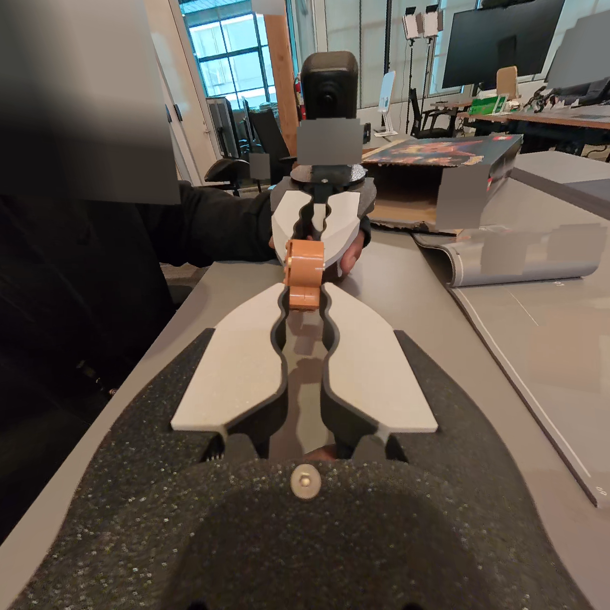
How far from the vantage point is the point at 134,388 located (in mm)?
228

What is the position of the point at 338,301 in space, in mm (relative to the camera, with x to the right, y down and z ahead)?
(14, -1, 110)

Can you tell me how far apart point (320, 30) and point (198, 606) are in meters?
6.96

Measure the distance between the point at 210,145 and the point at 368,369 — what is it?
443.4 centimetres

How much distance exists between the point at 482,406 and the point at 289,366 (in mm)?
144

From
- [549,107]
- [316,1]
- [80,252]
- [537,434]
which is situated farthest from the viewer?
[316,1]

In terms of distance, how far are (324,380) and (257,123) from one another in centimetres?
240.7

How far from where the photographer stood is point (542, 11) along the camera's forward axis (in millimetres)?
3586

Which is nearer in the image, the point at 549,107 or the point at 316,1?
the point at 549,107

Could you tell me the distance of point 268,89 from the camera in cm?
495.8

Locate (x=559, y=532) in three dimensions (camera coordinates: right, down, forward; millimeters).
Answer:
(123, 110, 123)

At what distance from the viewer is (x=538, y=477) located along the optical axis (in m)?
0.14

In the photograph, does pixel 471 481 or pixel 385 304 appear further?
pixel 385 304

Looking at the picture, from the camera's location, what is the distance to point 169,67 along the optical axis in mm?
2860

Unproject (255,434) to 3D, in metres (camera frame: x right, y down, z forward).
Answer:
(-0.013, 0.035, 0.070)

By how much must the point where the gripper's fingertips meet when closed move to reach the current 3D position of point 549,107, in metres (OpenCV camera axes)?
(2.259, -1.816, 2.218)

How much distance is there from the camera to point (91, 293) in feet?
0.82

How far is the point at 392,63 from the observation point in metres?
4.68

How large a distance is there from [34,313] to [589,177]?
2.755ft

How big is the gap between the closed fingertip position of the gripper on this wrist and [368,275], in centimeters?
19.5

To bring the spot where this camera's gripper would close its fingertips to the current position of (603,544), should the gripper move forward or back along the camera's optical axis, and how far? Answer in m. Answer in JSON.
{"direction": "back", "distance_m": 0.025}

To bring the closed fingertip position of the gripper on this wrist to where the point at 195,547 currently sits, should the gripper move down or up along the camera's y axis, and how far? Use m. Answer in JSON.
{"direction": "down", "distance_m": 0.049}

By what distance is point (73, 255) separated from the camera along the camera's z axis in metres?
0.24

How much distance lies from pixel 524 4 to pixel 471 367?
618.4 cm

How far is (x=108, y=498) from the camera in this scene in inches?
1.96

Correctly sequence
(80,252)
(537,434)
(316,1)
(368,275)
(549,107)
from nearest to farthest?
(537,434)
(80,252)
(368,275)
(549,107)
(316,1)
